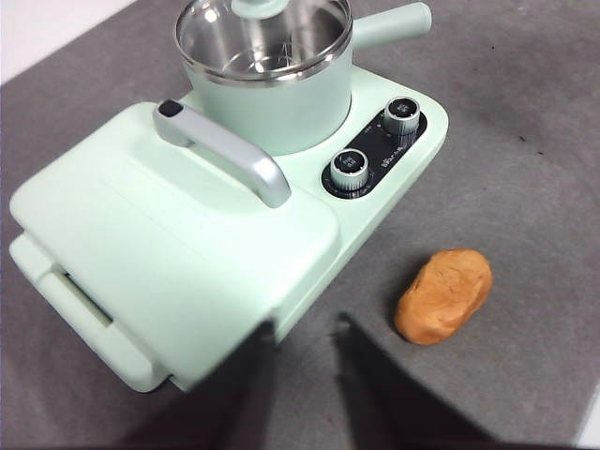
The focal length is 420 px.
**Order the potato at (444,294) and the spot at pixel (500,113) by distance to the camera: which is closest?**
The potato at (444,294), I think.

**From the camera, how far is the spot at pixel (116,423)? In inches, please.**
Somewhere near 13.4 in.

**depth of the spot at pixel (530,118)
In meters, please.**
Roughly 0.483 m from the viewpoint.

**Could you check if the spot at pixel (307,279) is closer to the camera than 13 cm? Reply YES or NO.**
NO

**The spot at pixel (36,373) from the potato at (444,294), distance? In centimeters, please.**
~35.0 cm

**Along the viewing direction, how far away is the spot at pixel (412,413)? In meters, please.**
That's 0.073 m.

